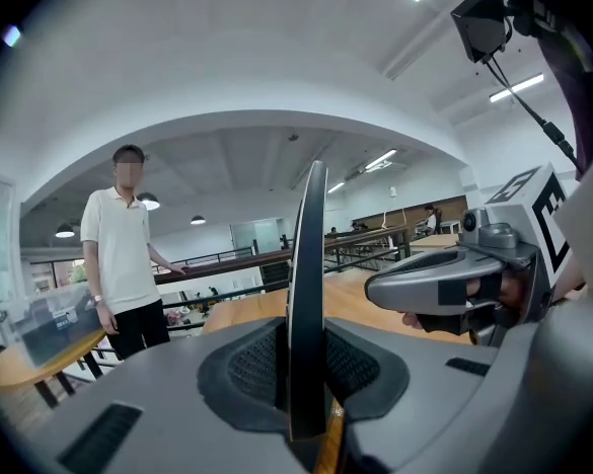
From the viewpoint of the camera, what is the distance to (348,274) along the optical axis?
108.0 cm

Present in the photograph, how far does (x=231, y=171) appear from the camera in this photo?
15.723 feet

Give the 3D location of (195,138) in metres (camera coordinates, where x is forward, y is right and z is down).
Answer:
(2.791, -2.285, -2.256)

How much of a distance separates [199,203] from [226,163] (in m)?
2.85

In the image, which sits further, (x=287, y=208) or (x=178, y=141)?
(x=287, y=208)

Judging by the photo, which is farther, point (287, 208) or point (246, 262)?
point (287, 208)

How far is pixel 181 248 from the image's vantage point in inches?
235.86

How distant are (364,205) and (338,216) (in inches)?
53.75

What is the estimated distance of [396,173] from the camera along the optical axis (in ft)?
17.82

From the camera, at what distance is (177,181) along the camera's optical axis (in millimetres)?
4134

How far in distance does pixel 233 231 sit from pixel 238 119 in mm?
6197

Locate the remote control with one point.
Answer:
(307,289)

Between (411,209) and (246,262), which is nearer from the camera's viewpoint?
(246,262)

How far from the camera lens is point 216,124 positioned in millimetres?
1179

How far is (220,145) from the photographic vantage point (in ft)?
10.97

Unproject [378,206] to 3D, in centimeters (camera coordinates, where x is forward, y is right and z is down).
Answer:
(617.7, 358.4, -138.7)

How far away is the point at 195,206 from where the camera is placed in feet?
19.51

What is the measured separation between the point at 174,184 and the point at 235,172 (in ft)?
6.94
